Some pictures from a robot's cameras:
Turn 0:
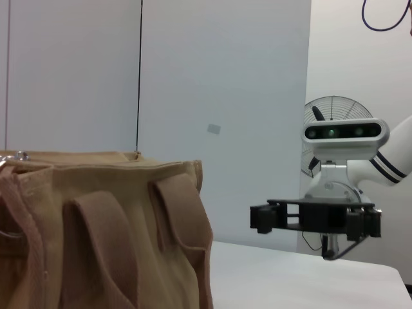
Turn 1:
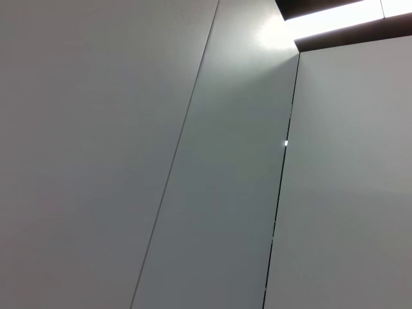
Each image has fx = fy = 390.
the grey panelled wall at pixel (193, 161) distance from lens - 64.7 centimetres
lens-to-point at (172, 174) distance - 59.5 centimetres
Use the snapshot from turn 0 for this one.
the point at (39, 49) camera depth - 66.9 centimetres
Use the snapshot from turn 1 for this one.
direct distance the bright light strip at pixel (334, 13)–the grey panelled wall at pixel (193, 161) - 227.7 centimetres
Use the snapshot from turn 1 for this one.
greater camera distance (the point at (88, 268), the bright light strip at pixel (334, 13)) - The bright light strip at pixel (334, 13)
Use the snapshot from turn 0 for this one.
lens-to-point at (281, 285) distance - 66.1 centimetres
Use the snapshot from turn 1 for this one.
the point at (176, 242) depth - 60.1 centimetres
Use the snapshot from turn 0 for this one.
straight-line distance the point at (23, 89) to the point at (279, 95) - 52.5 centimetres
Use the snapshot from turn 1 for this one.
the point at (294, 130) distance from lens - 104.5 centimetres
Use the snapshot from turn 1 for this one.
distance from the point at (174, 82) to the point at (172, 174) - 14.0 centimetres
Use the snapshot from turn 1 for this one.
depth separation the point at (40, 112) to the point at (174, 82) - 19.9 centimetres
